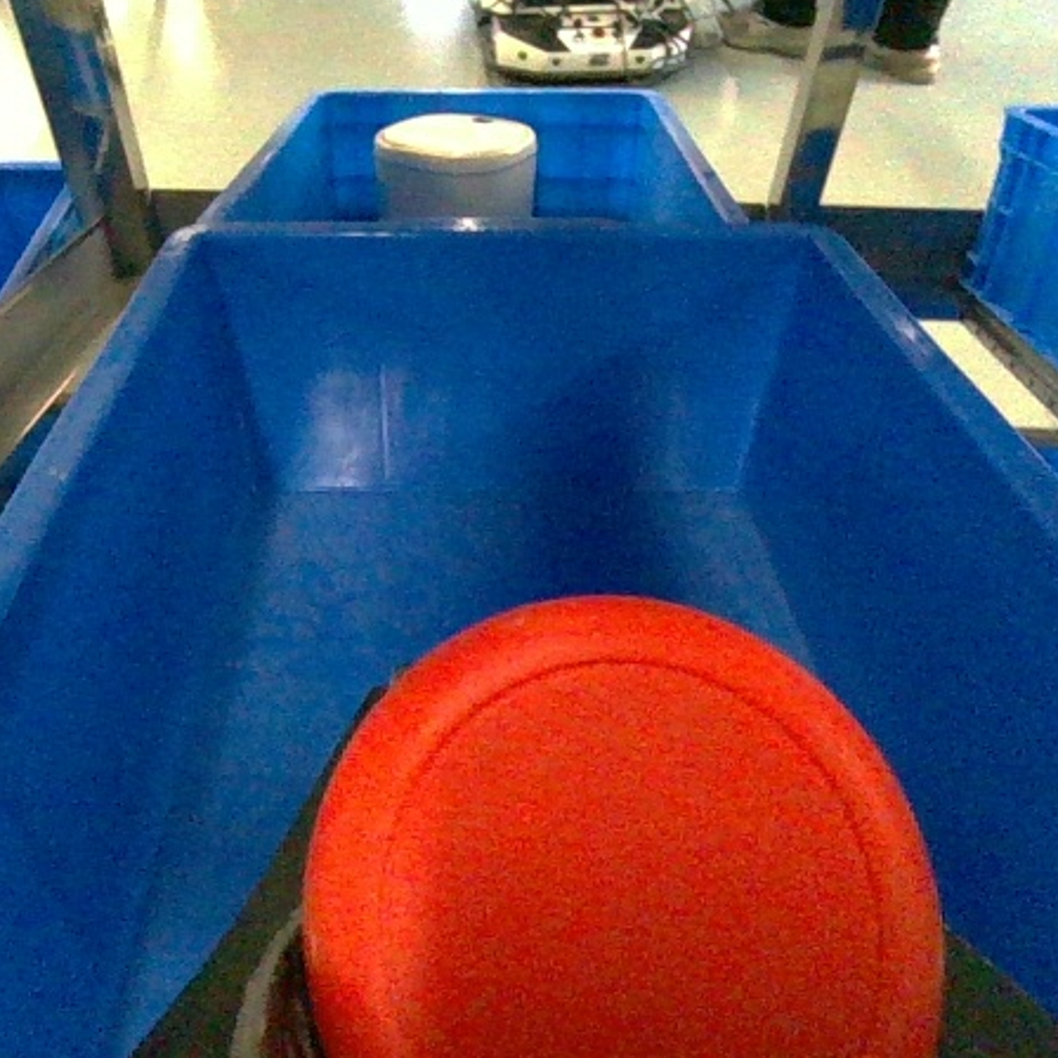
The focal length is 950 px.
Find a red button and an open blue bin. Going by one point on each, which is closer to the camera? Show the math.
Red button: pixel (624, 832), depth ≈ 6.1 cm
Open blue bin: pixel (102, 518), depth ≈ 35.2 cm
Compare the depths: 6.1 < 35.2
Closer: red button
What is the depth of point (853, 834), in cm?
6.2
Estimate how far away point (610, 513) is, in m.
0.588
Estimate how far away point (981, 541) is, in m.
0.343
